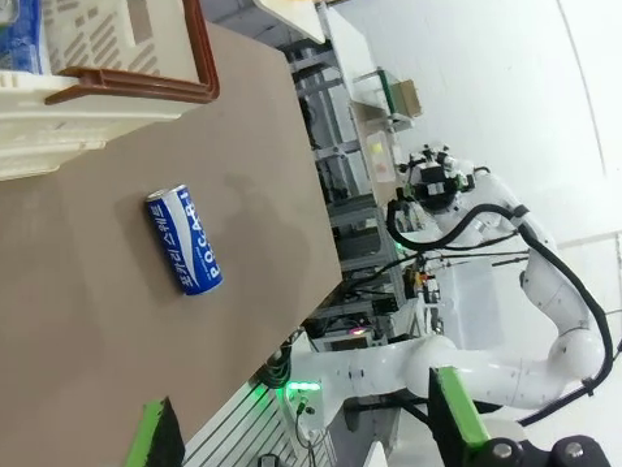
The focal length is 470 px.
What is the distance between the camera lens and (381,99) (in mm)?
3247

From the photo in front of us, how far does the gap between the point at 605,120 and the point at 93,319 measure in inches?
170.30

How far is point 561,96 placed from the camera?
365.6 centimetres

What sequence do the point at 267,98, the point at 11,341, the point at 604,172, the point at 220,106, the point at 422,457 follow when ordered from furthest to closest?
the point at 604,172, the point at 422,457, the point at 267,98, the point at 220,106, the point at 11,341

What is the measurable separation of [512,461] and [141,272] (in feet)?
1.60

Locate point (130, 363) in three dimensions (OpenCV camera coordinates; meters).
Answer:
(-0.195, 0.140, 0.471)

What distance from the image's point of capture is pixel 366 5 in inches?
163.65

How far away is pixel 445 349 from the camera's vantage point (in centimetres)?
96.8

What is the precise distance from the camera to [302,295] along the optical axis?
94.4 centimetres

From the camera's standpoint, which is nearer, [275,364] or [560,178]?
[275,364]

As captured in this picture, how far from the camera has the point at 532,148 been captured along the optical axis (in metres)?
3.85

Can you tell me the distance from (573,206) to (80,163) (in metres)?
4.22

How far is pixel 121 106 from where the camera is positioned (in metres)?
0.28

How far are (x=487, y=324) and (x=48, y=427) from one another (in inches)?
134.76

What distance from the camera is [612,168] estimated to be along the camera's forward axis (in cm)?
357.4

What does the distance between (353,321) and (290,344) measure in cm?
214.1

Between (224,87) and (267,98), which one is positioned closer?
(224,87)

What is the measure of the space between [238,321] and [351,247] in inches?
94.28

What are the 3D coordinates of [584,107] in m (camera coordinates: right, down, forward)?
(2.418, -1.126, 3.584)

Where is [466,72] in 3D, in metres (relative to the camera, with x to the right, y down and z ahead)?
(1.413, -1.465, 3.960)

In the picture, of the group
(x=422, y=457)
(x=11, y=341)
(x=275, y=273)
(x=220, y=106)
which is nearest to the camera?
(x=11, y=341)

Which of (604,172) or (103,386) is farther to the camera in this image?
(604,172)

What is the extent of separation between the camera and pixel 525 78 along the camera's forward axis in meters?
3.76
